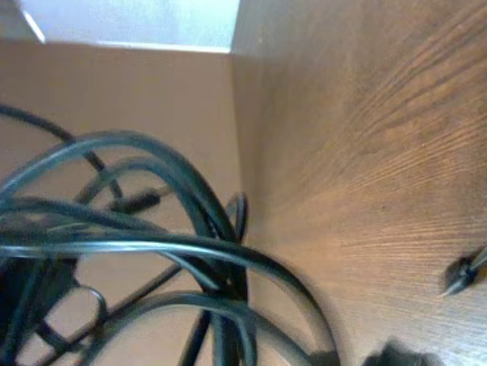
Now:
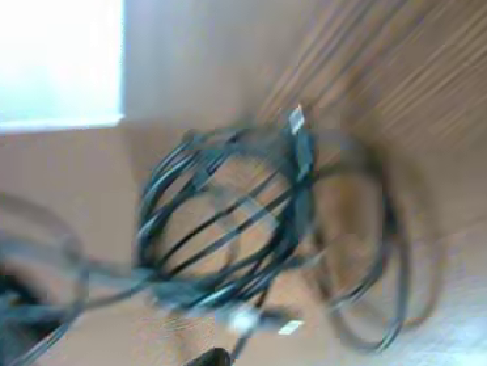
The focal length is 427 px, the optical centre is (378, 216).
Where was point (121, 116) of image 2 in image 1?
[230, 49]
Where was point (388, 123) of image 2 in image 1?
out of view
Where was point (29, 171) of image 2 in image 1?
[146, 88]
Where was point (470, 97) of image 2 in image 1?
out of view
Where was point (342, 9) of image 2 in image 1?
out of view
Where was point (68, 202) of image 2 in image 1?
[175, 123]
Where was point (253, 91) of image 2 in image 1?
[399, 35]
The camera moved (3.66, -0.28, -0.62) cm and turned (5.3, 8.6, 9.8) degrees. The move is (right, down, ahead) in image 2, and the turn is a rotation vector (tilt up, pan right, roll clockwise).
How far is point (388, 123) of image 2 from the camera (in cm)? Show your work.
In image 1: out of view, so can't triangulate
Depth by eye ≈ 16.5 cm
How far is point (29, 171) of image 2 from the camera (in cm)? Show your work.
In image 1: (146, 88)
Lens distortion: too large to triangulate
Depth by eye ≈ 83.7 cm
